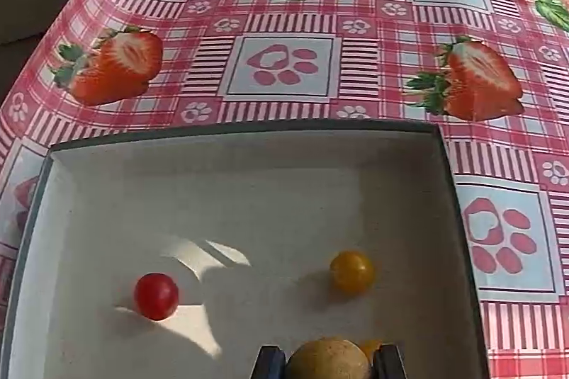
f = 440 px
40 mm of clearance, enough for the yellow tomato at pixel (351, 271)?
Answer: yes
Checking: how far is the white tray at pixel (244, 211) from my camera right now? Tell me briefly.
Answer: The white tray at pixel (244, 211) lies at roughly 220 mm from the camera.
